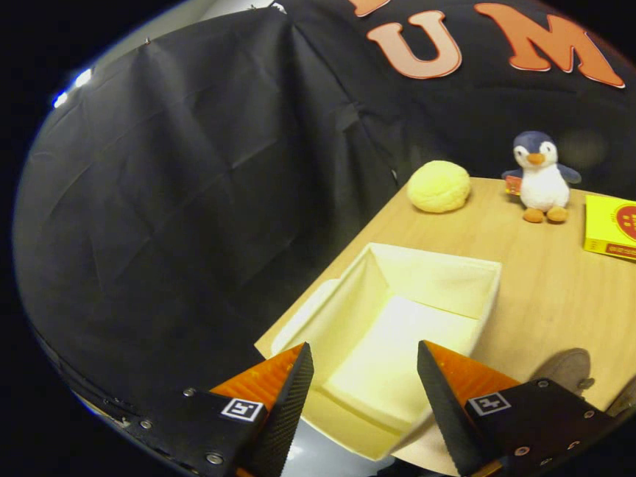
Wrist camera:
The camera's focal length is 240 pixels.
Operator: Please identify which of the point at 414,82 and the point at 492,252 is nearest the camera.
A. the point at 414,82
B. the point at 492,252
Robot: B.
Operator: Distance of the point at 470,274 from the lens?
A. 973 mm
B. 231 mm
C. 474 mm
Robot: B.
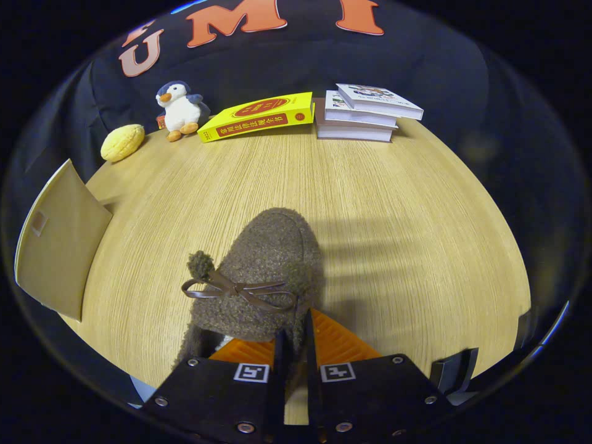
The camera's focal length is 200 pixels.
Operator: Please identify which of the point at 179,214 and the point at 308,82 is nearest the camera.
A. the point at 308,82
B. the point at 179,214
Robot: B.
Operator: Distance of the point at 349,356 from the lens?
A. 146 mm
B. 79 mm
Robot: B.
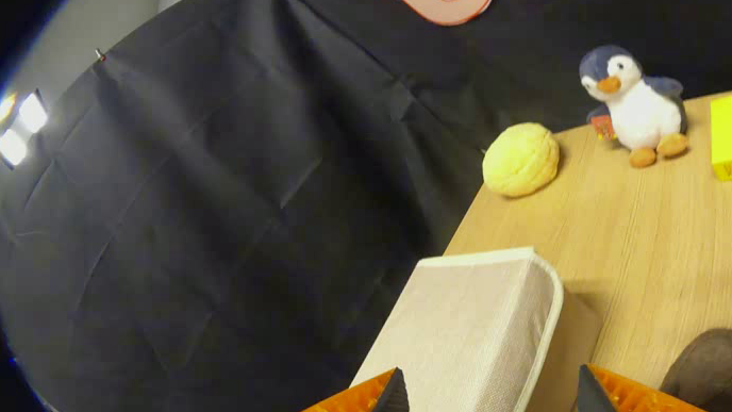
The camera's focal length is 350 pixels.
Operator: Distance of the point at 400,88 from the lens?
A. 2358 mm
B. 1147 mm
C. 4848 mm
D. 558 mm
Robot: B.
